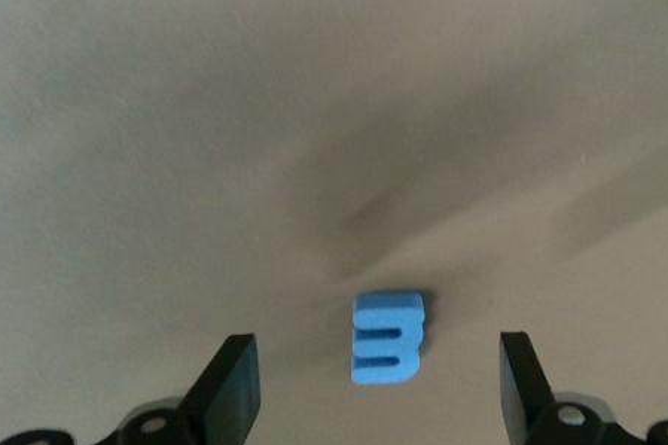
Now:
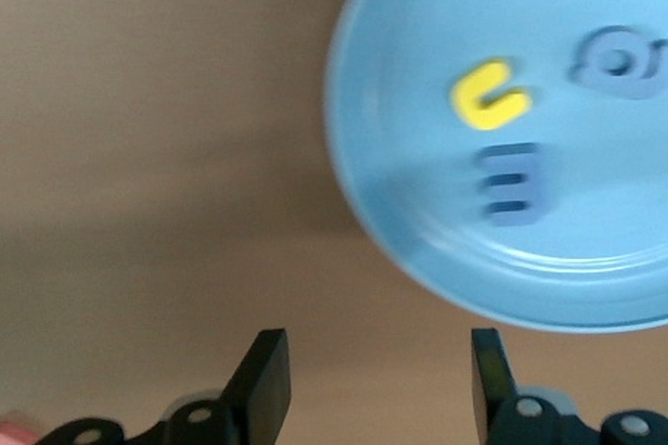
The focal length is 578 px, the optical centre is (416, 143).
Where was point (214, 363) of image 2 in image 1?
[523, 148]
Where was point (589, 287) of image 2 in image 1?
out of view
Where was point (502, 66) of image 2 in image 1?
out of view
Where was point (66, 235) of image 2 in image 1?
out of view
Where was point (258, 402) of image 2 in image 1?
on the gripper
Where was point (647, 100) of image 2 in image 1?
out of view
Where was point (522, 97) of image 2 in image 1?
out of view
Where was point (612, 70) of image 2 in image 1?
out of view
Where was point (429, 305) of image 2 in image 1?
out of view
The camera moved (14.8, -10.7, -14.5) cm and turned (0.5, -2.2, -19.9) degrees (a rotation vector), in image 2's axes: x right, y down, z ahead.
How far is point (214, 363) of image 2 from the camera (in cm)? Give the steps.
In image 1: (523, 148)
Lens distortion: small
Without the rotation = (523, 148) rotated by (-0.5, 2.2, 19.9) degrees = (537, 193)
Disparity in x = 537 - 214 = 323 px
Pixels from centre = 537 - 416 = 121 px
Depth = (focal length * move right - pixels from centre * move ahead) / disparity = (578 * 14.8 - 121 * (-14.5)) / 323 = (8554.4 - (-1754.5)) / 323 = 10308.9 / 323 = 31.9 cm
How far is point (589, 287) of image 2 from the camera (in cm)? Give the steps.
In image 1: out of view, so can't triangulate
Estimated depth ≈ 25.2 cm
